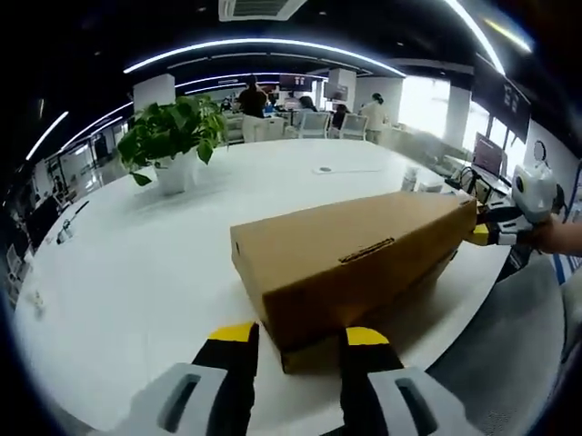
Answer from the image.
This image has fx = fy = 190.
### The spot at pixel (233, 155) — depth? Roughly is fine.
77 cm.

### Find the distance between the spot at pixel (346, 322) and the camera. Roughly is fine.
10 cm.

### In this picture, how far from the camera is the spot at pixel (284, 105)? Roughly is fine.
280 cm.

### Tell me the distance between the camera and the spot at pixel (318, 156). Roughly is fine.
77 cm.

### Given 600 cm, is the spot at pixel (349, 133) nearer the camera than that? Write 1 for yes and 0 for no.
1

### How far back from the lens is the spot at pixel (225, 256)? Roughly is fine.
30 cm.

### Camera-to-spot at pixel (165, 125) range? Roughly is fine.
31 cm.

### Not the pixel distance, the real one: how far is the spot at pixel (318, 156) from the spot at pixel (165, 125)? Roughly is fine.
61 cm.

